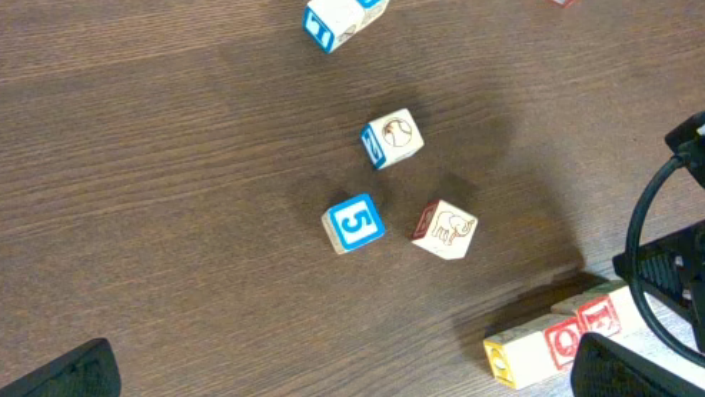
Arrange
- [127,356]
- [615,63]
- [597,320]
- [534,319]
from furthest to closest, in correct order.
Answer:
1. [615,63]
2. [534,319]
3. [597,320]
4. [127,356]

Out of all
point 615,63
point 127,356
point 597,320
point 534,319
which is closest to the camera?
point 127,356

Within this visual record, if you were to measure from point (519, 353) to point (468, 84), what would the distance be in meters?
0.207

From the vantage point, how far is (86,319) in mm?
288

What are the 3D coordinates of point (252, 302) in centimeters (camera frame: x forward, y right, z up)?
(31.0, -6.7, -6.9)

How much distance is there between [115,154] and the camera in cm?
31.1

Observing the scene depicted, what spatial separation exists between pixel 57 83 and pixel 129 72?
47 millimetres

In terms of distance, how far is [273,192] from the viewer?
1.075ft

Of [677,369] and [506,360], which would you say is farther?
[677,369]

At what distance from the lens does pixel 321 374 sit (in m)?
0.310

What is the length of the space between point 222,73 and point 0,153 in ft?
0.501

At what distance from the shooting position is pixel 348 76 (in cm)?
35.6

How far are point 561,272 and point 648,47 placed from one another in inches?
9.13

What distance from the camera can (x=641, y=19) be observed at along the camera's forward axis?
42.7cm

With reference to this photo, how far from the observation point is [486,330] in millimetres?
339

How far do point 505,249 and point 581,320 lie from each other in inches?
2.79

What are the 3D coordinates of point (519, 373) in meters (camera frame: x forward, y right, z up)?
(0.305, 0.110, -0.115)

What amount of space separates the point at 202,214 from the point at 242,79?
0.340 feet

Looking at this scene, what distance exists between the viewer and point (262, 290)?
1.028 ft

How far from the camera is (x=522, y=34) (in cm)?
39.6

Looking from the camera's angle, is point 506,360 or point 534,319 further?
point 534,319

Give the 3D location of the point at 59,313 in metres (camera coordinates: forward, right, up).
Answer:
(0.286, -0.183, -0.072)

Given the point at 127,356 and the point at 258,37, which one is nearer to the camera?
the point at 127,356
